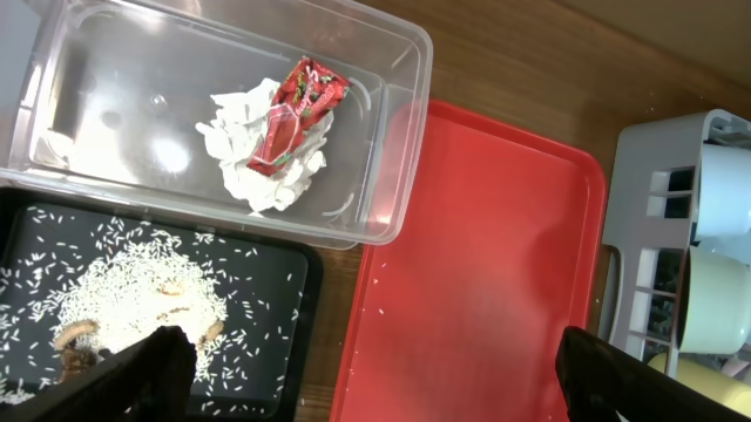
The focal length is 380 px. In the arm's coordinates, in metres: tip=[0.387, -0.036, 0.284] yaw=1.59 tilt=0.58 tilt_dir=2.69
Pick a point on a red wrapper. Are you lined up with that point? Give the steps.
Red wrapper: at (311, 93)
Where the gripper would land: (288, 261)
Offset right in the picture ~ 0.016 m
Offset up in the picture ~ 0.162 m
Picture right, in the arm's axes = (cos(yaw), sin(yaw)) = (cos(1.59), sin(1.59)) = (-0.019, 1.000)
Picture up, in the arm's axes = (-sin(yaw), cos(yaw)) = (-1.000, -0.019)
Move = offset right * picture right + offset up * picture up = 0.016 * (-0.019, 1.000) + 0.162 * (-1.000, -0.019) = (-0.162, 0.013) m
Target = tip + move = (0.387, -0.036) + (-0.162, 0.013) = (0.225, -0.023) m
Length of the move = sqrt((-0.162)**2 + 0.013**2) = 0.163 m
Lined up (within 0.02 m)? 0.163 >= 0.02, so no
